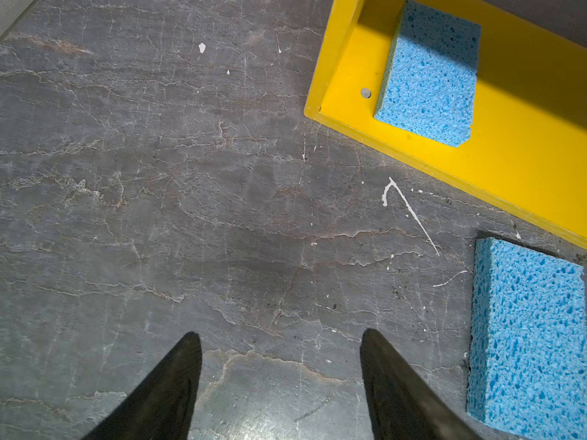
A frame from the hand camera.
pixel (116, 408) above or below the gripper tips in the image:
below
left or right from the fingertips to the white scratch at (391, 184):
right
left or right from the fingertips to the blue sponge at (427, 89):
right
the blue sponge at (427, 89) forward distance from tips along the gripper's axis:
16.2 centimeters
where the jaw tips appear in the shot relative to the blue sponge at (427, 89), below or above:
below
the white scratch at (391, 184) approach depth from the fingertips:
13.4 centimeters
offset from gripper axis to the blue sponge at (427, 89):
right by 12.4 centimeters; up by 7.9 centimeters
